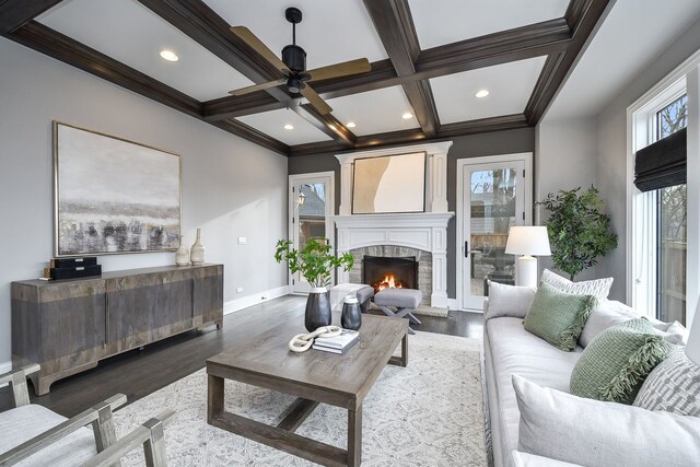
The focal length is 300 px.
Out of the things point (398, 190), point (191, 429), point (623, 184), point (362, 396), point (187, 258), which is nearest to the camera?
point (362, 396)

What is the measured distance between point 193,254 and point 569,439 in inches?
155

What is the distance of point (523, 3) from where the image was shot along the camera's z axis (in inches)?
87.2

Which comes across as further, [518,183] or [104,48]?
[518,183]

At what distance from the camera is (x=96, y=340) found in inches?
102

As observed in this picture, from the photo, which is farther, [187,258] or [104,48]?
[187,258]

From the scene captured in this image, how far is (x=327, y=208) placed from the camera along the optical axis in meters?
5.71

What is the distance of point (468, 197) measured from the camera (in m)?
4.69

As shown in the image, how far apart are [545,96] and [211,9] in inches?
136

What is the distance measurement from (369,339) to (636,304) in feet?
8.95

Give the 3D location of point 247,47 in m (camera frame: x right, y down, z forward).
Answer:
(-0.89, -1.63, 2.66)

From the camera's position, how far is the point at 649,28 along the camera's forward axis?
2.14 m

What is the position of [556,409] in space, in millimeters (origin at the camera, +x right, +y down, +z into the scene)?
(567, 484, 835)

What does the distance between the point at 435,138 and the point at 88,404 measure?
5011 mm

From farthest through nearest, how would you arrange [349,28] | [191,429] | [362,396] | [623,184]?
[623,184] > [349,28] > [191,429] > [362,396]

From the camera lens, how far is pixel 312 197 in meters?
5.88

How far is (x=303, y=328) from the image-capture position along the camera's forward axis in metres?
2.37

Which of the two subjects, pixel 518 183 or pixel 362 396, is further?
pixel 518 183

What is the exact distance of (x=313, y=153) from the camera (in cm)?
577

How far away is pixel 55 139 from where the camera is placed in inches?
106

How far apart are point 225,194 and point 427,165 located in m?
3.17

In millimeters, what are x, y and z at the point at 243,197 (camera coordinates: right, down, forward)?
(-1714, -580, 4887)

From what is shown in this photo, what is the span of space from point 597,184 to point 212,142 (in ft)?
16.5
